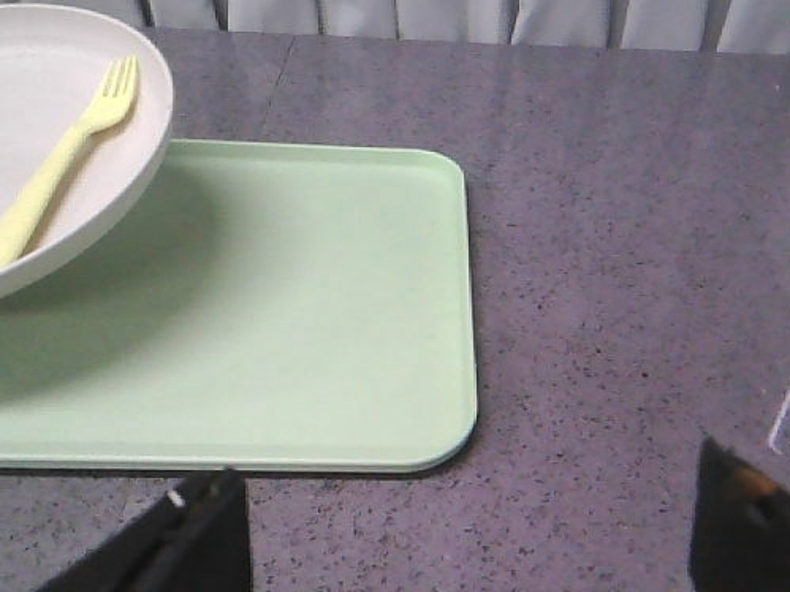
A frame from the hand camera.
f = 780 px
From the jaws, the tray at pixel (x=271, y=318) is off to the left as seen in the photo.
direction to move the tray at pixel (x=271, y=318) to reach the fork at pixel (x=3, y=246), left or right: left
